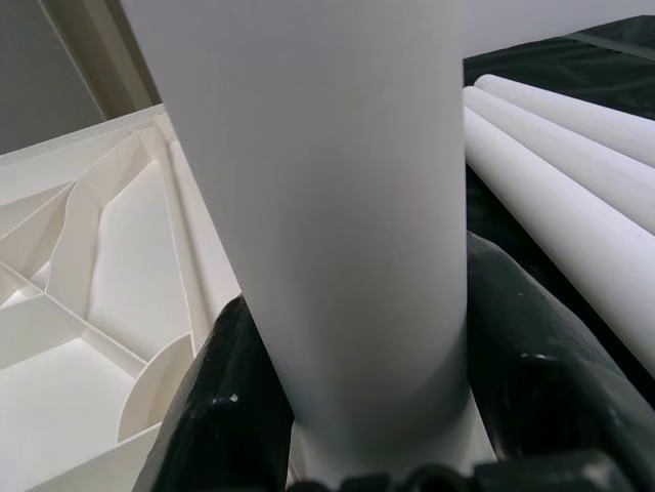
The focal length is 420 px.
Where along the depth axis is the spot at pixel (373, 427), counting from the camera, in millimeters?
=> 66 millimeters
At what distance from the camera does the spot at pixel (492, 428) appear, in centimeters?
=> 6.4 centimeters
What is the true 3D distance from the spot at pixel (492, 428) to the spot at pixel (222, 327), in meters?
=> 0.046 meters
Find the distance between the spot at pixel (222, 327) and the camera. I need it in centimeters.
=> 6.9 centimeters
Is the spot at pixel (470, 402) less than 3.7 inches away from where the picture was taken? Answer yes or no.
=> yes
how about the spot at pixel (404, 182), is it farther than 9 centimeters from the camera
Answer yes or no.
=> no
